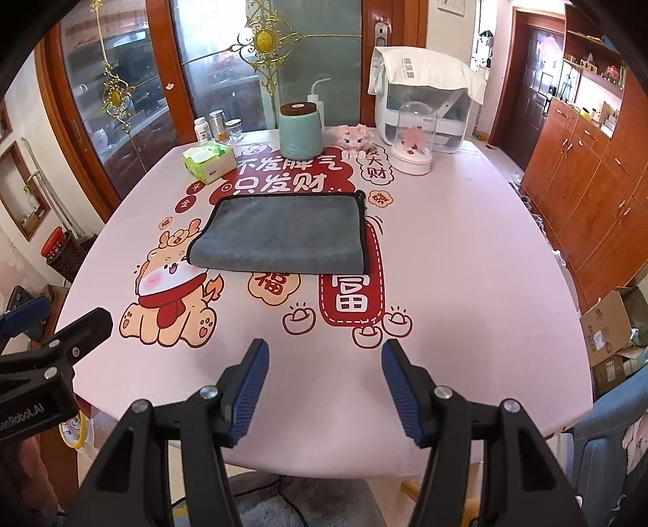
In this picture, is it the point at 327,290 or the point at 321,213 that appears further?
the point at 321,213

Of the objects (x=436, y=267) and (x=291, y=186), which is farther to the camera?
(x=291, y=186)

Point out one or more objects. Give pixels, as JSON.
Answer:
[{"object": "blue chair", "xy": [608, 438]}]

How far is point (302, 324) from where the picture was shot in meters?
0.326

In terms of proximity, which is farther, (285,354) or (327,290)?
(327,290)

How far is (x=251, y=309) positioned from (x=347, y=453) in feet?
0.757

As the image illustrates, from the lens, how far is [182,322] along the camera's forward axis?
33.0 cm

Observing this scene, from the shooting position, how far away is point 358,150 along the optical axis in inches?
22.03

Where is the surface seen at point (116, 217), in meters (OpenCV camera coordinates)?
(-0.606, -0.177, 0.514)

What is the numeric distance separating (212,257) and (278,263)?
0.111 meters

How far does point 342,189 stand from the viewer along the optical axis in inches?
19.47

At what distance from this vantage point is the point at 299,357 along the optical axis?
0.984ft

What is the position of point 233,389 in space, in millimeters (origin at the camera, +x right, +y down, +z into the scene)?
(-34, 41, 81)

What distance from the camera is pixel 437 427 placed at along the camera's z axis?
6.5 cm

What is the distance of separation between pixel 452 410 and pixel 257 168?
629 mm

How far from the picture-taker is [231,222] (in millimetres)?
430

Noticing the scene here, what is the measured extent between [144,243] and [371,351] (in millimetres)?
502

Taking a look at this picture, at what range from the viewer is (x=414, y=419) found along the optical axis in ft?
0.234
